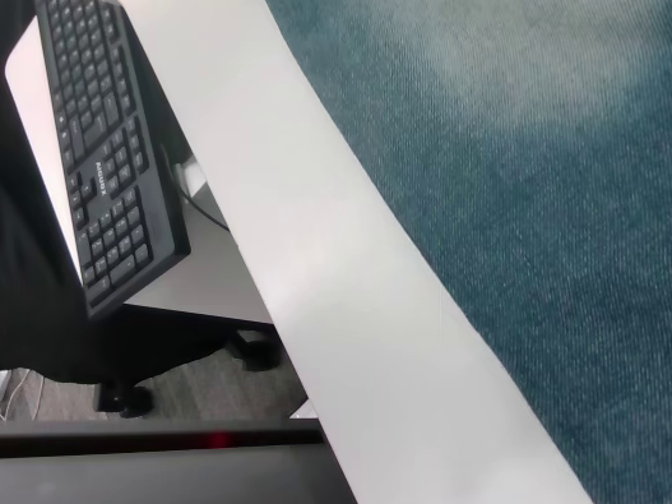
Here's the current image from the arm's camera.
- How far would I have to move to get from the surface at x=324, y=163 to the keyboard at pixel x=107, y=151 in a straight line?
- 42.0 cm
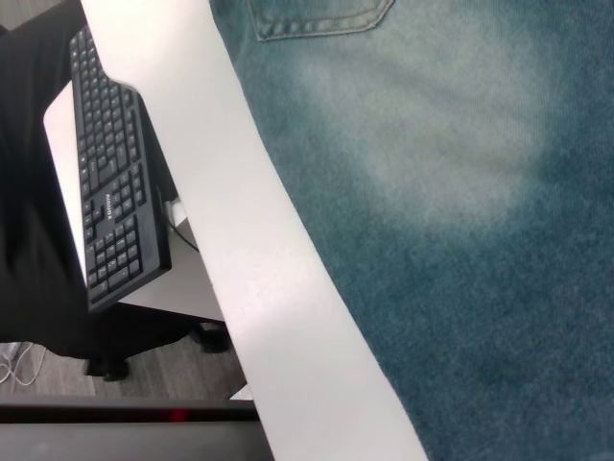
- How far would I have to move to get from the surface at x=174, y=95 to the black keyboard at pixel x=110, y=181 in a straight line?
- 32.4 cm
